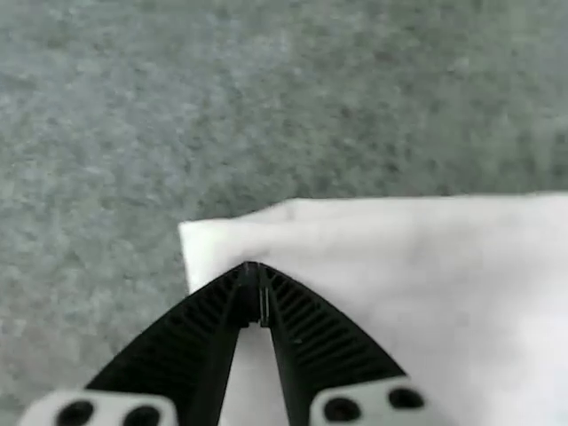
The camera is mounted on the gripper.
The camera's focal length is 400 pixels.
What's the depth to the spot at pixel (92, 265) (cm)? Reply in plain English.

The depth is 13.0 centimetres.

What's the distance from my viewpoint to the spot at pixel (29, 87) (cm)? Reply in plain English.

Maybe 12.3 centimetres.

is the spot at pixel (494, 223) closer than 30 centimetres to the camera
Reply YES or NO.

YES

